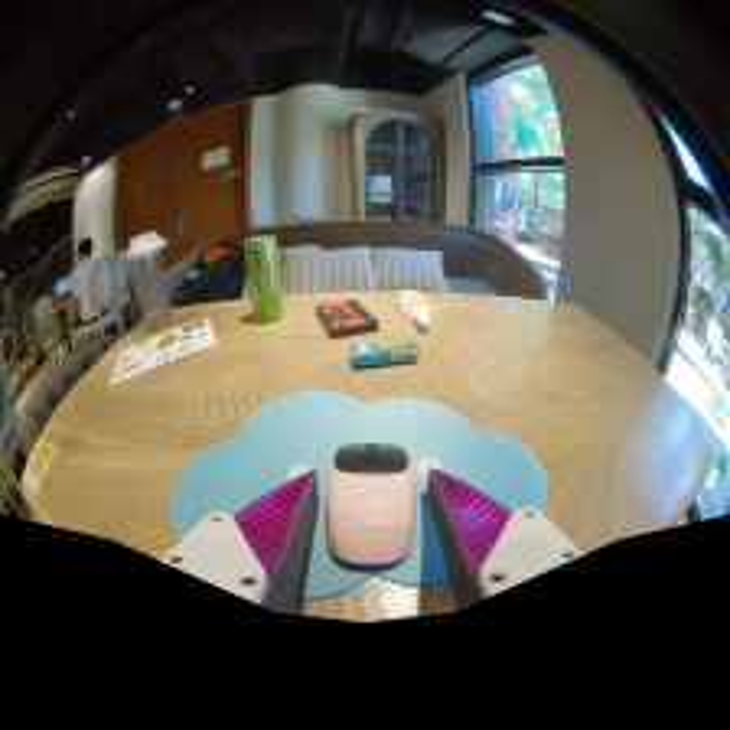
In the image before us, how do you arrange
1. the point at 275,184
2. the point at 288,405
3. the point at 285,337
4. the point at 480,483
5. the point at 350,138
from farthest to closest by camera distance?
the point at 275,184 → the point at 350,138 → the point at 285,337 → the point at 288,405 → the point at 480,483

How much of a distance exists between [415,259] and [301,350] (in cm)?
108.6

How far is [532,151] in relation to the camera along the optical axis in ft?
3.993

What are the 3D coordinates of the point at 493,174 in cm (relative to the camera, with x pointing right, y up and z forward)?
(103.2, 152.9, 173.3)

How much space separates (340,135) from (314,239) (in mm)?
1856

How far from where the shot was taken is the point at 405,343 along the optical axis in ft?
1.205

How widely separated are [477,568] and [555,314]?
2.126 ft

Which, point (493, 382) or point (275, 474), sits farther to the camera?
point (493, 382)

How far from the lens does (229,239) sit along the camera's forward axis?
1456mm

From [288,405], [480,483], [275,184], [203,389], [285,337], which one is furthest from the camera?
[275,184]

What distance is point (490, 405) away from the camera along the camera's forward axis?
28.7cm

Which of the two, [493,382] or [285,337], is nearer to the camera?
[493,382]

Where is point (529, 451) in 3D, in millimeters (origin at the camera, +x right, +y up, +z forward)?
(152, -81, 224)

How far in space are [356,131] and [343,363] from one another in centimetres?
263.5

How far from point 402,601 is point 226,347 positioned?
415 millimetres

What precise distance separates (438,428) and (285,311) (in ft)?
1.285

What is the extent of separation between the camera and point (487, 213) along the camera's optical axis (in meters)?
2.006

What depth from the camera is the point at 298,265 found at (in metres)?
1.240

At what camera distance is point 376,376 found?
0.341 meters

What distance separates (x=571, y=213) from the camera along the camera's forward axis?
911mm

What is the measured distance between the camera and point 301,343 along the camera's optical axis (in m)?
0.417

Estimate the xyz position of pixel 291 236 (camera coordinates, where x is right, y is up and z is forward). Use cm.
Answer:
(-41.7, 72.4, 146.3)

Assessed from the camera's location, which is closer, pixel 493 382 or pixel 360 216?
pixel 493 382
